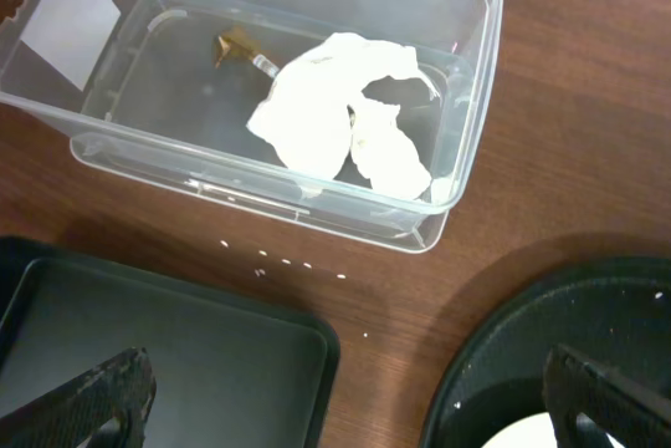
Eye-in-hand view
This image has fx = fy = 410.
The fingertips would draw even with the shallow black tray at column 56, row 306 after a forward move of eighteen centimetres.
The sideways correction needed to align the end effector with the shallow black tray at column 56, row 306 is twenty-three centimetres left.
